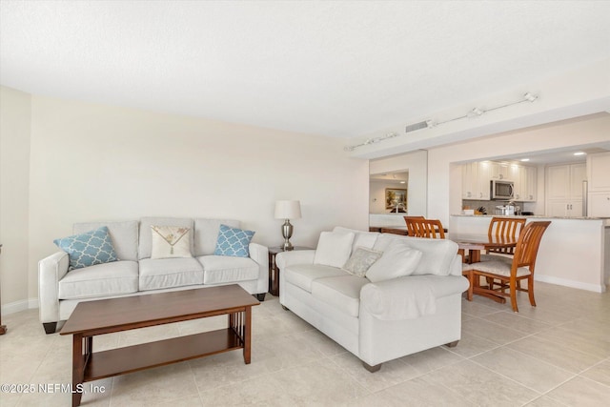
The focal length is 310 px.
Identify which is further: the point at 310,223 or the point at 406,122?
the point at 310,223

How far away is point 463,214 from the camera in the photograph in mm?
5812

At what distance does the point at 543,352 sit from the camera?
2.49 metres

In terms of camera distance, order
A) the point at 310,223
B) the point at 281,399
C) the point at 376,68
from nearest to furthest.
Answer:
1. the point at 281,399
2. the point at 376,68
3. the point at 310,223

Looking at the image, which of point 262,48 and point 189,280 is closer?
point 262,48

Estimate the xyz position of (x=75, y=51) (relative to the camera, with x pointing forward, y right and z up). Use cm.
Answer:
(247, -185, 122)

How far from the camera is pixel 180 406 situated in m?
1.80

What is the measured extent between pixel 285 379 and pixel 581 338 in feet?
8.86

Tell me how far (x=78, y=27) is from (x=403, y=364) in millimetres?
3366

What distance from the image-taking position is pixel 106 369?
1.91 metres

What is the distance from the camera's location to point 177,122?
4.21 metres

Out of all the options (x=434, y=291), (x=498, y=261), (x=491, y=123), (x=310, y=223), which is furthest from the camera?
(x=310, y=223)

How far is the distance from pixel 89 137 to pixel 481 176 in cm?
707

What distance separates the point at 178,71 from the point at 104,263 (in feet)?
7.06

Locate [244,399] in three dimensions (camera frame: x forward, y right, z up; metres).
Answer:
(1.87, -0.37, -1.20)

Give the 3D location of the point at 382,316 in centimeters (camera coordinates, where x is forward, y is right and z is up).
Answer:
(206, 52, -76)

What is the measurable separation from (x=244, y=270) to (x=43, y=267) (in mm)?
1867

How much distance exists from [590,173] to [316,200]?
5.61 metres

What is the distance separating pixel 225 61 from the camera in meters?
2.61

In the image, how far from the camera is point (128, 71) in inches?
112

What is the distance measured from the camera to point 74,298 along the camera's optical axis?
285 cm

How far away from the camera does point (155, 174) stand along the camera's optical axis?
4.06 metres

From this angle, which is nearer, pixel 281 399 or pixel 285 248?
pixel 281 399
